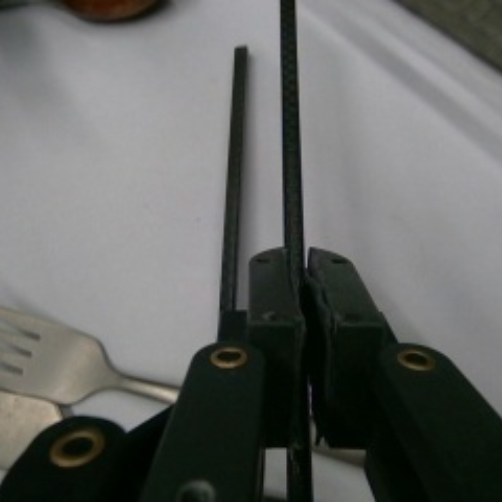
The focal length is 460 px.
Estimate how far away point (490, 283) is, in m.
0.139
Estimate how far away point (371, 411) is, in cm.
7.2
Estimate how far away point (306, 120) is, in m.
0.183
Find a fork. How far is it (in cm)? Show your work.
Position in the image: (55, 367)
Edges: (20, 391), (44, 320)
Span in the image = sqrt((44 - 20)^2 + (391 - 320)^2) = 75 px
True span: about 2.4 cm
Distance = focal length * true span / span in the image = 460 * 2.4 / 75 = 14.7 cm
